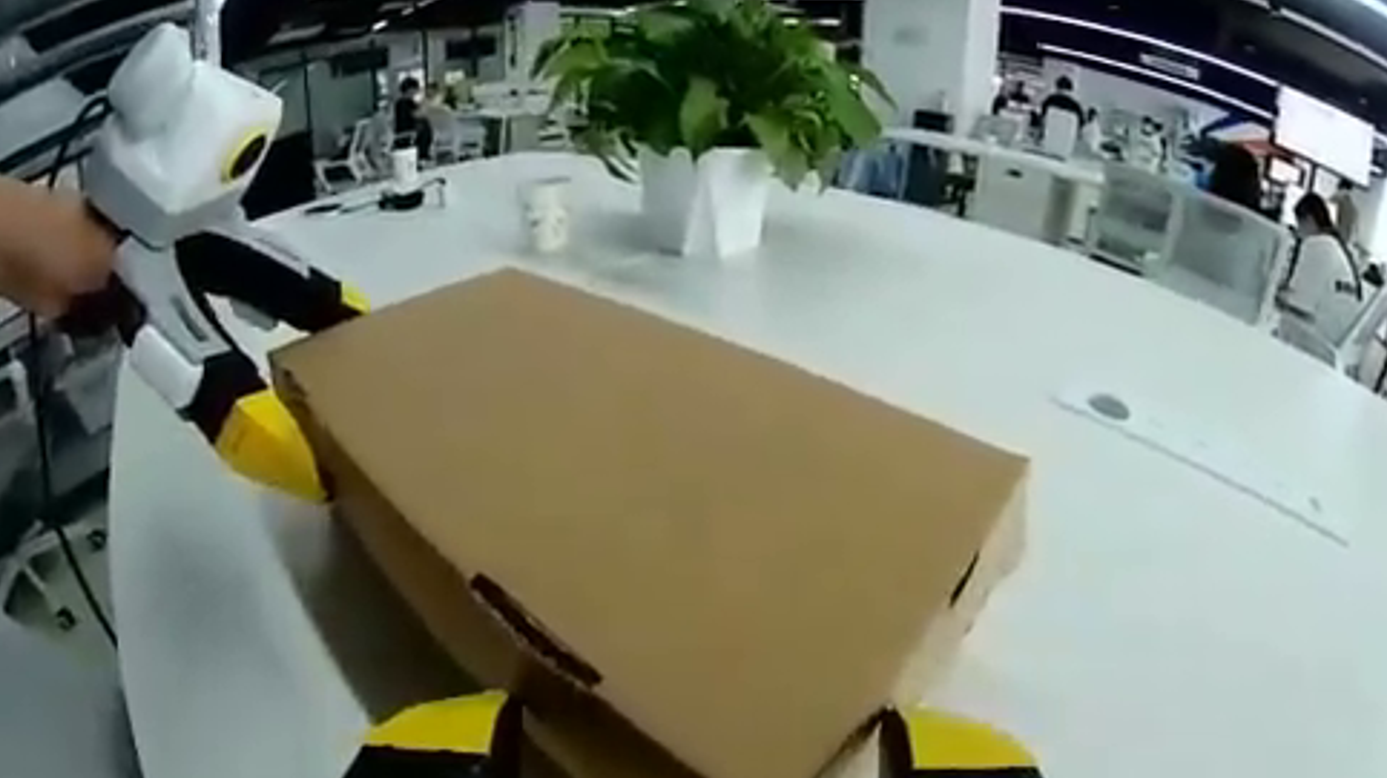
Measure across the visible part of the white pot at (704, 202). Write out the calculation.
True span ≈ 13.7 cm
Opposite edges: (644, 203), (765, 203)
Apparent span = 765 − 644 = 121 px
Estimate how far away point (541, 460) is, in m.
0.16
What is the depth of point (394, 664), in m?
0.21
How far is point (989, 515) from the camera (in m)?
0.14
